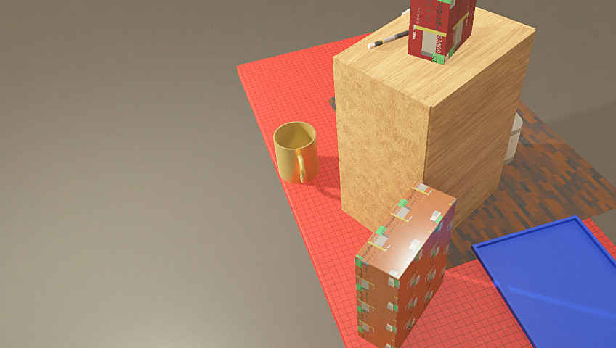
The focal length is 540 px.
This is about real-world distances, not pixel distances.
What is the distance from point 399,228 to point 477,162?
26.3 cm

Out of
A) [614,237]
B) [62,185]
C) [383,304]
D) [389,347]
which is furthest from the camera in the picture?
[62,185]

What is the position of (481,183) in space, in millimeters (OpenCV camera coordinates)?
(324, 17, 1003)

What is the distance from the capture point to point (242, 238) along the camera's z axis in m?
1.890

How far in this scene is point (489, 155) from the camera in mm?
960

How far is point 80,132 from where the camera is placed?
7.847 ft

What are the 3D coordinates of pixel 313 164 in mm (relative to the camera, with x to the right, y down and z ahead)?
(11, -19, 1122)

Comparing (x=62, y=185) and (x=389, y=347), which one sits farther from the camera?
(x=62, y=185)

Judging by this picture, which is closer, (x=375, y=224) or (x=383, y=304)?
(x=383, y=304)

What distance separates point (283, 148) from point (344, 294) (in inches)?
12.39

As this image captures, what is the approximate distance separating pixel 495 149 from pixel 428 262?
11.30 inches

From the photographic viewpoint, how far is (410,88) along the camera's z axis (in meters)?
0.753

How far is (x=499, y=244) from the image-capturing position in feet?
3.228

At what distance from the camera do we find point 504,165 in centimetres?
112.6

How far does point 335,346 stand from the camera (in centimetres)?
157.8

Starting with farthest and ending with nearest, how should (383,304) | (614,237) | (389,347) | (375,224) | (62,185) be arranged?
(62,185) → (614,237) → (375,224) → (389,347) → (383,304)

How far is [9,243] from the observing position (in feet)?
6.448

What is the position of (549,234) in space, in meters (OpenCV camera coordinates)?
(0.444, 0.112, 0.990)

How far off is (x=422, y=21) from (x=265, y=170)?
4.649 feet

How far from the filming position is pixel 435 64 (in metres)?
0.788

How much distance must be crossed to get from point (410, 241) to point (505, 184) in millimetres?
442

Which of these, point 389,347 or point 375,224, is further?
point 375,224

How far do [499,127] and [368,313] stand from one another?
15.43 inches
